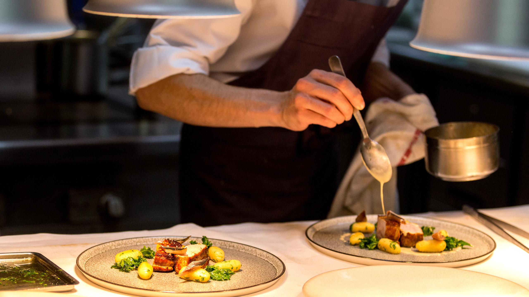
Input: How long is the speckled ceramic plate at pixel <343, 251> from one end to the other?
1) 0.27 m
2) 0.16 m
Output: 1)
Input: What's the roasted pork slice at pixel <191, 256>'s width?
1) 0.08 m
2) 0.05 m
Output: 2)
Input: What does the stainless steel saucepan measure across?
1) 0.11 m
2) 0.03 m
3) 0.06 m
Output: 1)
